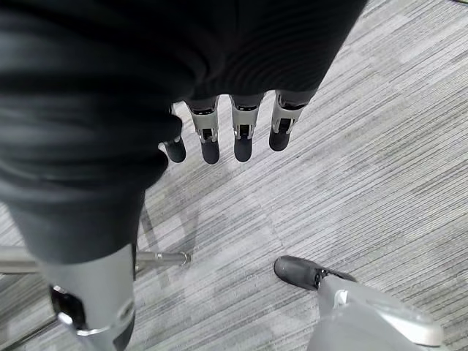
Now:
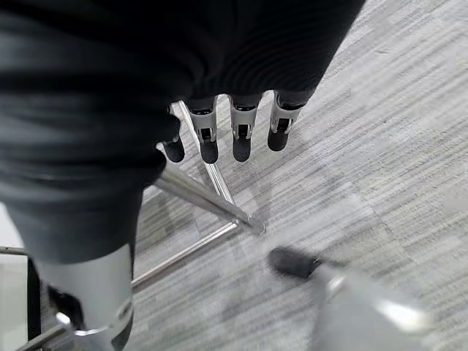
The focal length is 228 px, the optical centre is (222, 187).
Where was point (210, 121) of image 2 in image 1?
on the gripper
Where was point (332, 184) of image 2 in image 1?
[250, 215]
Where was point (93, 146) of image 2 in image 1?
on the gripper
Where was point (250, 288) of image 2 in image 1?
[173, 316]
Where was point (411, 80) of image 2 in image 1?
[327, 114]
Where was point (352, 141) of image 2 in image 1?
[271, 173]
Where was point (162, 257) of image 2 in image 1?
hidden
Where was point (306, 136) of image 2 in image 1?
[230, 165]
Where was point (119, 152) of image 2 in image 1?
on the gripper
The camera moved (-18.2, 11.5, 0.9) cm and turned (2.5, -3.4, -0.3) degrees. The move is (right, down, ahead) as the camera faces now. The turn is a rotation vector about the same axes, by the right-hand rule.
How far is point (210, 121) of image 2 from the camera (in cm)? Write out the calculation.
Match in image 1: it moves with the camera, so can't triangulate
Depth by eye ≈ 14.9 cm
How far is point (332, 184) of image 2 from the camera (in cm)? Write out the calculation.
Match in image 1: (250, 215)
Lens distortion: small
Corrected for the turn = (250, 215) rotated by (-2.5, 3.4, 0.3) degrees = (264, 226)
Shift in x = 264 − 332 = -68 px
Pixels from centre = 264 − 222 = 42 px
Depth = (focal length × move right − pixels from centre × move ahead) / shift = (228 × (-18.2) − 42 × 0.9) / (-68) = (-4149.6 − 37.8) / (-68) = -4187.4 / (-68) = 61.6 cm
